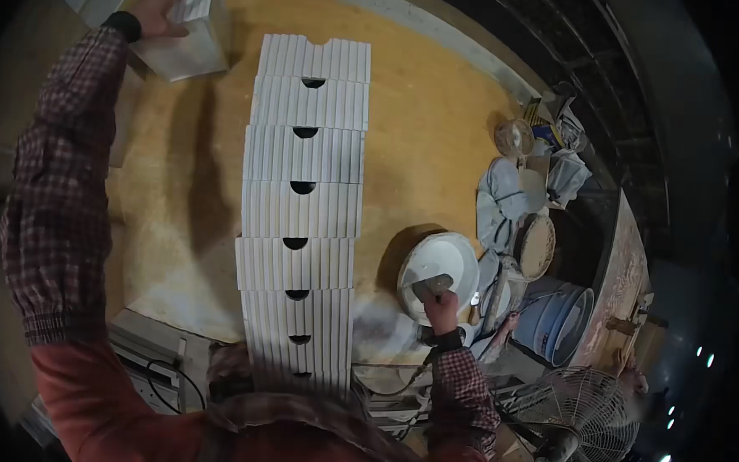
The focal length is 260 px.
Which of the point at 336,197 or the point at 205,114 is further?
the point at 205,114

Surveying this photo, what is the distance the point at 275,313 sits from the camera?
0.288 meters

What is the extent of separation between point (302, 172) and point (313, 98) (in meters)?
0.090

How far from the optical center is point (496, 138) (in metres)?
0.566

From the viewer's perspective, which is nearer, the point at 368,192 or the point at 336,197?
the point at 336,197

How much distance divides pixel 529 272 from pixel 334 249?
1.930ft

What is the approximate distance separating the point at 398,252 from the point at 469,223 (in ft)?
0.617

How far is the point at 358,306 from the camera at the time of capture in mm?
523

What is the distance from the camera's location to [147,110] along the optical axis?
0.321 m

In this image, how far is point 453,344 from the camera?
422 millimetres

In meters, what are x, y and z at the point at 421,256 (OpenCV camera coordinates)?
(0.108, 0.053, 0.524)

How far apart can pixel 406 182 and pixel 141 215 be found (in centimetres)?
54.2

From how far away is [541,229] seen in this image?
60.9cm

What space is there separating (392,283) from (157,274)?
0.493 metres

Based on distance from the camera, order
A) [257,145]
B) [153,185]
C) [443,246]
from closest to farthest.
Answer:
1. [257,145]
2. [153,185]
3. [443,246]

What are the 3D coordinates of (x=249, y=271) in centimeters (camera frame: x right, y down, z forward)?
(-13.7, 4.7, 27.1)

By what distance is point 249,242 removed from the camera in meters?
0.268

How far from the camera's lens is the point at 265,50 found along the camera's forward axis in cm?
23.5

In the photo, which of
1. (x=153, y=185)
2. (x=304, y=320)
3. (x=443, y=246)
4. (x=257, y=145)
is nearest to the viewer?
(x=257, y=145)

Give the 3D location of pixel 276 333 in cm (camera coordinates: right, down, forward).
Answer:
(-11.5, 13.0, 29.2)

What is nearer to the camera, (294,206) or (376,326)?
(294,206)

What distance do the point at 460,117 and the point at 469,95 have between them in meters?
0.071

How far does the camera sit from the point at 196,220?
15.67 inches
